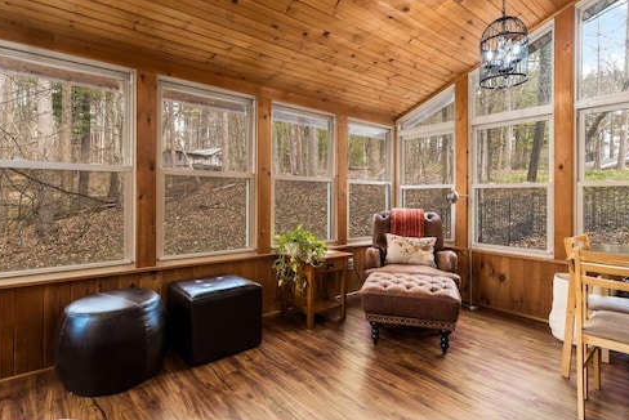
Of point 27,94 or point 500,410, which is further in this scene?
point 27,94

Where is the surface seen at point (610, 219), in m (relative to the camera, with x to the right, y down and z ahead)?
(2.61, 0.08, 3.10)

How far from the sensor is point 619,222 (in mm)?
3057

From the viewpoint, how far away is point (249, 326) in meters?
2.85

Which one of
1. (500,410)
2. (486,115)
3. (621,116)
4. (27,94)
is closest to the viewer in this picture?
(500,410)

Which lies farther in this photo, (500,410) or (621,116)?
(621,116)

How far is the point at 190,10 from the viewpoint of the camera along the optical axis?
95.1 inches

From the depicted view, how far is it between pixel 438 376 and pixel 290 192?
2.25m

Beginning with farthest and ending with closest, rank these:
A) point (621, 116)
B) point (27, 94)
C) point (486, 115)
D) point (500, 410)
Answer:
point (486, 115)
point (621, 116)
point (27, 94)
point (500, 410)

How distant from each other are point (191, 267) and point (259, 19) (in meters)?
2.13

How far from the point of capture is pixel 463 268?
4.01 meters

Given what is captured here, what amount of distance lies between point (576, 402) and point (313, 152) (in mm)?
3053

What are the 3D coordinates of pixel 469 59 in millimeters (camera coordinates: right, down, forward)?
(1669, -1621, 3689)

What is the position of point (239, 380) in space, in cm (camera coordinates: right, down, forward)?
(-50, 112, 240)

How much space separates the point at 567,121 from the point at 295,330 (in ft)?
10.4

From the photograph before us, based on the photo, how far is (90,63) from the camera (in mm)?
2586

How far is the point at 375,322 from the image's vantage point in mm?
2923

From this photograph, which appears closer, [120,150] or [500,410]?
[500,410]

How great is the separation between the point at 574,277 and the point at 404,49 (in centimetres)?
238

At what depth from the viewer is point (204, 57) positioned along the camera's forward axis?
2939mm

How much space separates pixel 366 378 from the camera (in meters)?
2.43

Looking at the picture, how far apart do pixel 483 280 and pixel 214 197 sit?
9.78 feet

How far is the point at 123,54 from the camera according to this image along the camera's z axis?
269 centimetres
